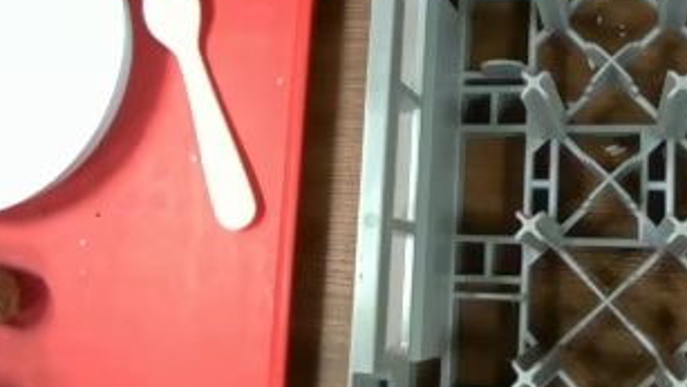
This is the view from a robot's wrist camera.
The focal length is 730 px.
- depth of pixel (412, 115)
Tell me briefly.
- Close to 30 centimetres.
- How far away does pixel (41, 256) sit from the point where this was shot? Answer in a sentence.
- I'd say 44 centimetres.
- Guess how far pixel (45, 321) is from the lens. Answer in a sentence.
- I'd estimate 43 centimetres.
- What's the straight distance from pixel (41, 256) over to pixel (23, 227)? Answer in a sentence.
- I get 2 centimetres.
